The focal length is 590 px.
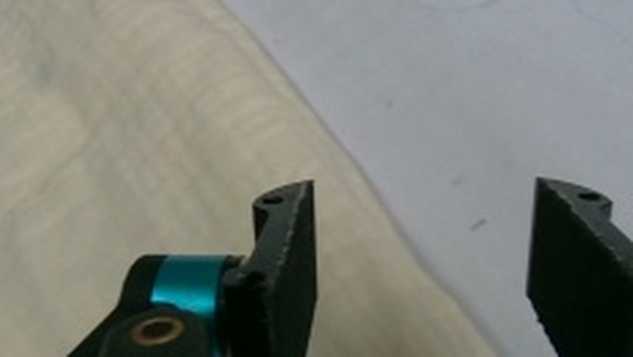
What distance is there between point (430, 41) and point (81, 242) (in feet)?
0.419

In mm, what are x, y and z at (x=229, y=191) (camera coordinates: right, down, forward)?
(-23, 4, 160)

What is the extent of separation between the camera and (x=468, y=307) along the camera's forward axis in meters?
0.148

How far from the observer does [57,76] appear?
8.49 inches

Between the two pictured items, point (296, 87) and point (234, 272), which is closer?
point (234, 272)

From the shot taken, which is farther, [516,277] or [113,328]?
[516,277]

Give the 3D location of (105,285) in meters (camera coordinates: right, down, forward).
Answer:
(-0.061, 0.032, 0.175)

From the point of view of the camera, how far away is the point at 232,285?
2.84 inches

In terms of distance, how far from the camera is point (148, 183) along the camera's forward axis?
17.7 cm

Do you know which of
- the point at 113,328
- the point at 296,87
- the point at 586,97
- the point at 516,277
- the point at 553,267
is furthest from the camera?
the point at 296,87

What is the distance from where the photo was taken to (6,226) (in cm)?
19.6

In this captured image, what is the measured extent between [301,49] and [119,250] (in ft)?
0.290

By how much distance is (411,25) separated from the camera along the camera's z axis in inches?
7.76

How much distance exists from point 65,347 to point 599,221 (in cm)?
14.7

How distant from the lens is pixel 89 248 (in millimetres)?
183

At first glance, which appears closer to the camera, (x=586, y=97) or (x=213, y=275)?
(x=213, y=275)

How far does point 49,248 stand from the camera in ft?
0.615

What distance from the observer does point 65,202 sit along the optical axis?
0.194 meters

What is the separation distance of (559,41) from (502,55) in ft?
0.059

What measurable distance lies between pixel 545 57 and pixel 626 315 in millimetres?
127

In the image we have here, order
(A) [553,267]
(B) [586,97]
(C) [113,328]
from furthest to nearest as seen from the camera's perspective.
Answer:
1. (B) [586,97]
2. (A) [553,267]
3. (C) [113,328]

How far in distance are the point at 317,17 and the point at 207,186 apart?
0.261 ft

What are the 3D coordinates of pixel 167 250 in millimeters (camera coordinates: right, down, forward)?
(-42, 21, 168)
